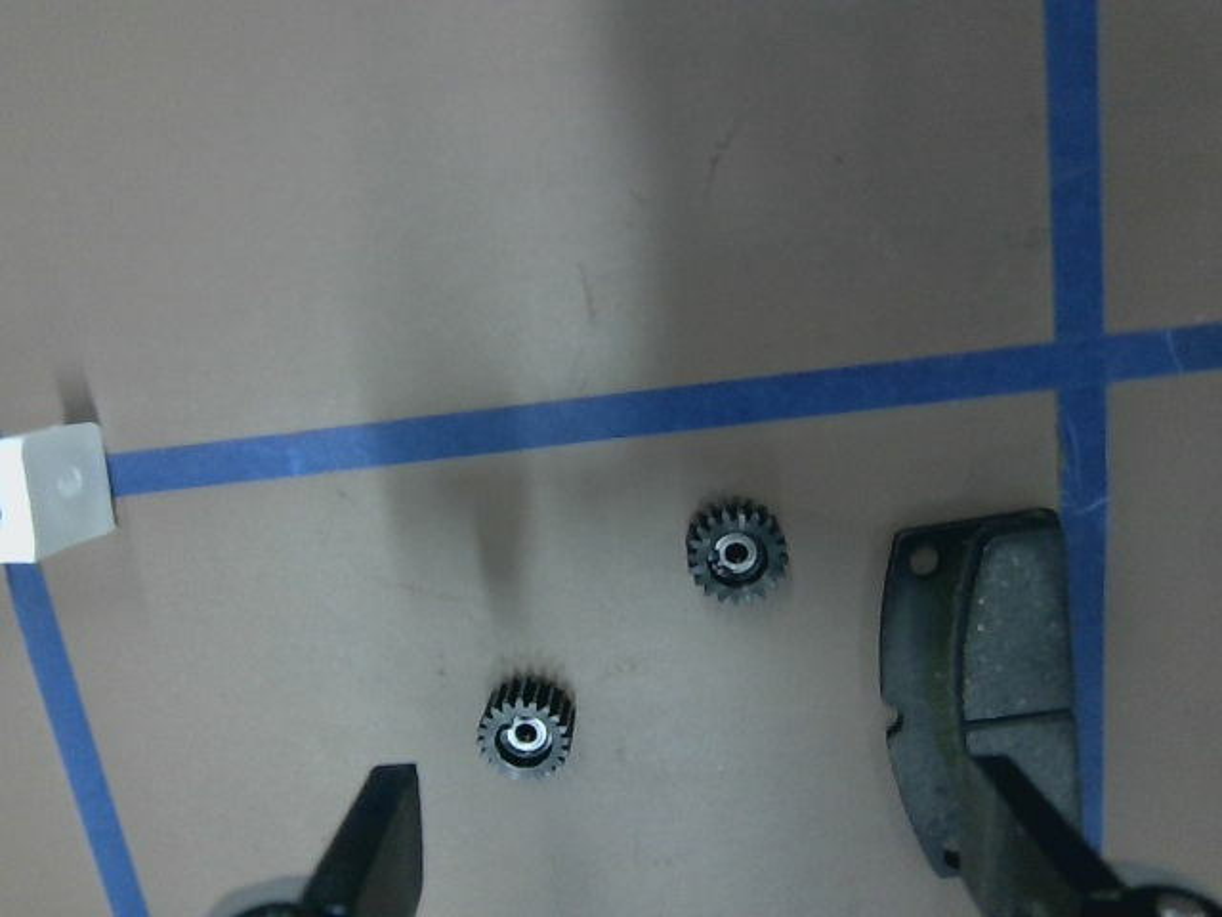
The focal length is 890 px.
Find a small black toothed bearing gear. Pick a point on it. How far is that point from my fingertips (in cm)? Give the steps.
Where the fingertips would meet: at (684, 779), depth ≈ 16.0 cm
Small black toothed bearing gear: at (527, 721), depth ≈ 20.2 cm
Forward = object depth − fingertip depth = 20.2 − 16.0 = 4.2 cm
Right of the fingertips ≈ -3.3 cm
Down from the fingertips ≈ 0.2 cm
Total distance = √(forward² + right² + down²) = √(4.2² + (-3.3)² + 0.2²) = 5.3 cm
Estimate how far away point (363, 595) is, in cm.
20.5
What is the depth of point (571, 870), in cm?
22.1
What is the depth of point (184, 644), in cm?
20.9
